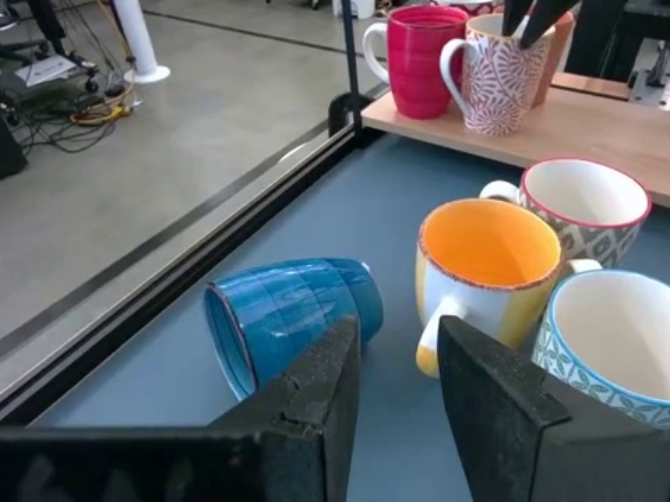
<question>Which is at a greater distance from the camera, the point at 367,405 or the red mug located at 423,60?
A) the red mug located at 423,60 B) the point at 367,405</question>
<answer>A) the red mug located at 423,60</answer>
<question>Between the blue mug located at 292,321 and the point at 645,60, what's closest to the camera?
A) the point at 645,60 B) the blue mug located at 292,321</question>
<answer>B) the blue mug located at 292,321</answer>
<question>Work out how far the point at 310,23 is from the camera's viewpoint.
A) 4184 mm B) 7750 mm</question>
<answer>A) 4184 mm</answer>
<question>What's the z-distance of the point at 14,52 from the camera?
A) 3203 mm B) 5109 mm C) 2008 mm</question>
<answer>A) 3203 mm</answer>
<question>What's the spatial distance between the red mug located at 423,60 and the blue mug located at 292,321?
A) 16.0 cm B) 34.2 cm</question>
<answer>B) 34.2 cm</answer>
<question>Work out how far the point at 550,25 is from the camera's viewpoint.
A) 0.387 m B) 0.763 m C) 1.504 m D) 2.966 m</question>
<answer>A) 0.387 m</answer>
